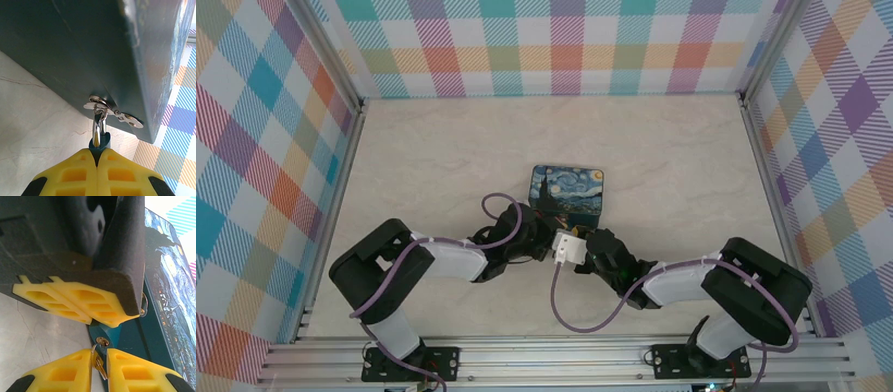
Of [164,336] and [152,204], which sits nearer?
[164,336]

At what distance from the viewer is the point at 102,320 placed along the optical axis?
0.262 ft

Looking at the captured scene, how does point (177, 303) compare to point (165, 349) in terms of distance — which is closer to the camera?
point (165, 349)

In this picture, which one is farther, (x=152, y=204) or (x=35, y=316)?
(x=152, y=204)

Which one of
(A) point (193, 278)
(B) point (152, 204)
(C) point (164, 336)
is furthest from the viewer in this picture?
(B) point (152, 204)

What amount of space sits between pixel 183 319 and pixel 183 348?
0.03 metres

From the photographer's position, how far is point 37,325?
130 millimetres

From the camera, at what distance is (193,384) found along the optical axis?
0.12 m

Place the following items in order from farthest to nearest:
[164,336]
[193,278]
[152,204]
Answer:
[152,204]
[193,278]
[164,336]

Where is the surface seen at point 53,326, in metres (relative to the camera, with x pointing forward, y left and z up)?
(0.139, 0.038, -0.027)

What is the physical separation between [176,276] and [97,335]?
0.346 feet

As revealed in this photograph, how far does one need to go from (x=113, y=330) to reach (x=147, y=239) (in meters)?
0.09

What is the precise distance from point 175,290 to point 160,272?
0.083ft

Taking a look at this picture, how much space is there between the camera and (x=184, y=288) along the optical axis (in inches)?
6.55

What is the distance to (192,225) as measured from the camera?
0.48 meters

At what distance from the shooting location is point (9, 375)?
10.7 centimetres

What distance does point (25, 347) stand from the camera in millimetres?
119

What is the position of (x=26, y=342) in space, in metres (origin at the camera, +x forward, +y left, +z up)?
(0.121, 0.053, -0.036)

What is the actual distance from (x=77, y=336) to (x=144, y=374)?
9.1 cm

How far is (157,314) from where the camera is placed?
4.45 inches

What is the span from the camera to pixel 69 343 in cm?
14.4

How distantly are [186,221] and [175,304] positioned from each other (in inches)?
18.01

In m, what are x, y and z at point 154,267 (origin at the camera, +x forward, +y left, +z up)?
(0.132, -0.045, 0.021)
